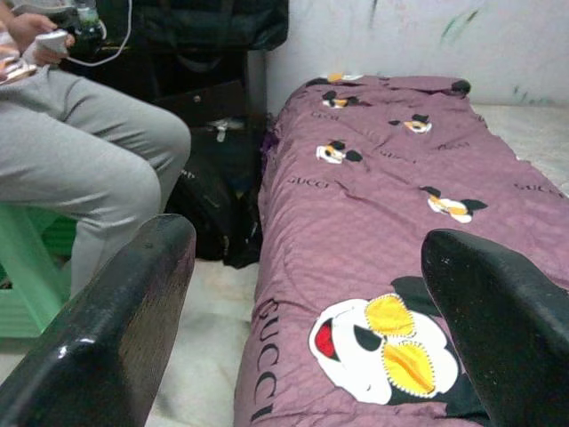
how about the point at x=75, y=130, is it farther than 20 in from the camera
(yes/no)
Yes.
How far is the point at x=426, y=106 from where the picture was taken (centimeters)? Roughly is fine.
Roughly 125 cm.
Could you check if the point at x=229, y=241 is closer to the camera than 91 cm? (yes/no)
No.
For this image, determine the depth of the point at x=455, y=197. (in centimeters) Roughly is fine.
Roughly 79 cm.
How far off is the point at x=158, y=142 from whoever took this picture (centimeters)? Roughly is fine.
Roughly 85 cm.
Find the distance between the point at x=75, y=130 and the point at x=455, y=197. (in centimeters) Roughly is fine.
Roughly 78 cm.
